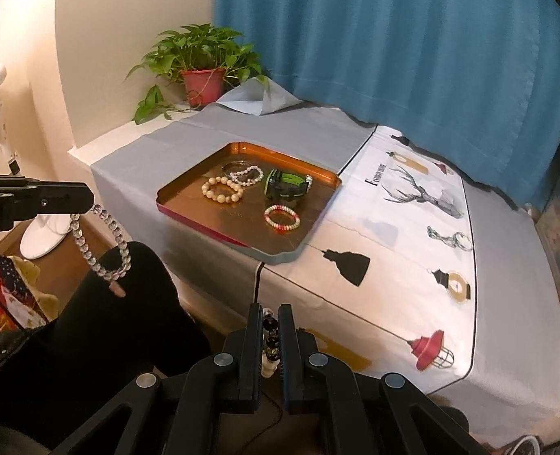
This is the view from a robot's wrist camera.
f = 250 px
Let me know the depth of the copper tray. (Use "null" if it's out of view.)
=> ~0.315 meters
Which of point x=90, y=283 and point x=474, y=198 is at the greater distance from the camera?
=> point x=474, y=198
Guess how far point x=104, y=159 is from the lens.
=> ~0.492 meters
